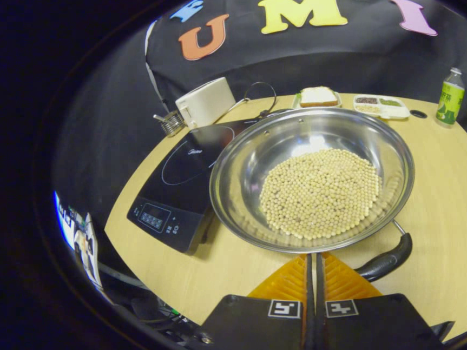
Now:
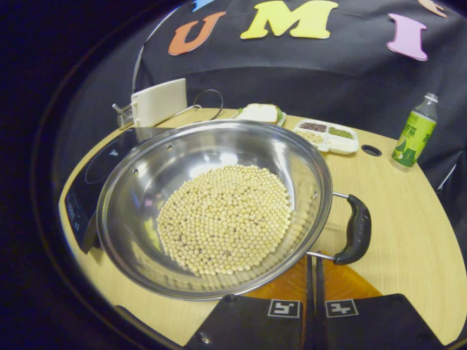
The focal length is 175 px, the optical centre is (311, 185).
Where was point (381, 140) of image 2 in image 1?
[423, 104]
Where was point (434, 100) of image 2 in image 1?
[459, 73]
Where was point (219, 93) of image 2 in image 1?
[268, 83]
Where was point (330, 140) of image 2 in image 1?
[385, 109]
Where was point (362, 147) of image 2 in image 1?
[410, 112]
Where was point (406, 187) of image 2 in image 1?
[453, 142]
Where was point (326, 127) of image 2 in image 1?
[377, 99]
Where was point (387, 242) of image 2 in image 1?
[450, 179]
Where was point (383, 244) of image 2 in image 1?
[449, 180]
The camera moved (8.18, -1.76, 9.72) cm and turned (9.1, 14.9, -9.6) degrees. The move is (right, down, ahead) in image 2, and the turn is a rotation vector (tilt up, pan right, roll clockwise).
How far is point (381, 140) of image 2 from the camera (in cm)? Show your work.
Same point in image 1: (423, 104)
Lens distortion: too large to triangulate
Estimated depth ~ 50.6 cm
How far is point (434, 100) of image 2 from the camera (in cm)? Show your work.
Same point in image 1: (459, 73)
Lens distortion: too large to triangulate
Estimated depth ~ 26.0 cm
